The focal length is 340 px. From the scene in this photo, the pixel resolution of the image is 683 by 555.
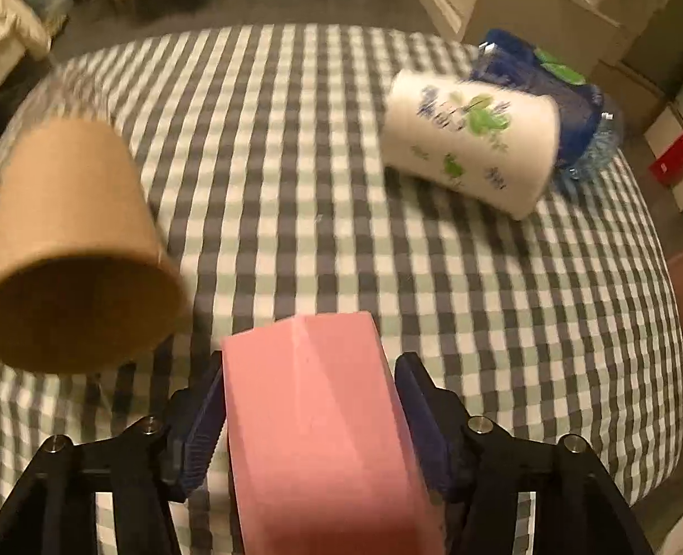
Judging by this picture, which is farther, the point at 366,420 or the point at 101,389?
the point at 101,389

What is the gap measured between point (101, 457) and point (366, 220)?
0.151 meters

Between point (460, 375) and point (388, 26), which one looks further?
point (388, 26)

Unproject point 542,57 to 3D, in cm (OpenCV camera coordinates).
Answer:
(13.4, -13.9, 15.9)

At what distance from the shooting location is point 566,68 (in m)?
0.158

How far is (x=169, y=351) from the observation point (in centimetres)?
13.7

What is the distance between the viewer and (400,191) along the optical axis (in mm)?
181

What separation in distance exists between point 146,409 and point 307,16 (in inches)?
59.53

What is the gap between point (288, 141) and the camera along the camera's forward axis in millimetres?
186

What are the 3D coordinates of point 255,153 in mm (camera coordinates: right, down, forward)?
(-48, -70, 181)

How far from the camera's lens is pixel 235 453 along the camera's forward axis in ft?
0.295

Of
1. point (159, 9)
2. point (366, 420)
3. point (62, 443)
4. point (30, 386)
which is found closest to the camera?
point (62, 443)

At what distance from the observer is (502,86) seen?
0.544ft

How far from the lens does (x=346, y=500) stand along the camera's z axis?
0.254ft

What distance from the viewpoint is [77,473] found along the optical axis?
0.172 feet

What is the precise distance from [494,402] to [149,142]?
243 millimetres

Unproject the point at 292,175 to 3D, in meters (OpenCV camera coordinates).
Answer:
(-0.026, -0.055, 0.177)

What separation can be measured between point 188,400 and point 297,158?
14.2 centimetres

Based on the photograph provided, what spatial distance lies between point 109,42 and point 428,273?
5.757ft

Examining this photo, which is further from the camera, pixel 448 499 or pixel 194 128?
pixel 194 128

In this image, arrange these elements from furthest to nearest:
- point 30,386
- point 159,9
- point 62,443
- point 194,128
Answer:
point 159,9
point 194,128
point 30,386
point 62,443

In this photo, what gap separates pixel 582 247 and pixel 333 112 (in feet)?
0.606

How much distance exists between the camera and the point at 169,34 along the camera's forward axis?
40.66 inches
